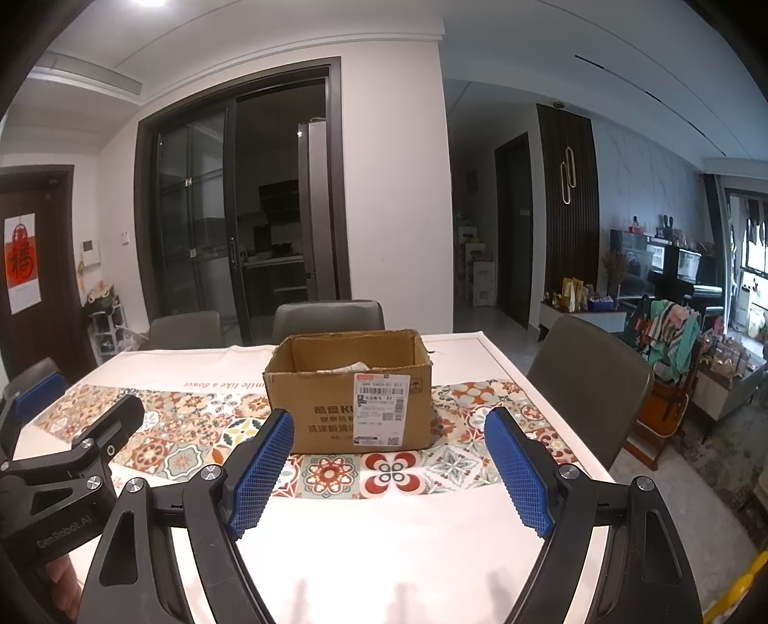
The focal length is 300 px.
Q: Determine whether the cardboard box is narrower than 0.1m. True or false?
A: false
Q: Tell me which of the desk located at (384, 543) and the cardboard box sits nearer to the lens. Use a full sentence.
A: When the desk and the cardboard box are compared by distance to the camera, the closer is the desk.
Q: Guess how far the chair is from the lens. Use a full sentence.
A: The scene depth at the chair is 0.489m.
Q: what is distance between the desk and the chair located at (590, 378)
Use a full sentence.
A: The vector from the desk to the chair has a length of 0.483m.
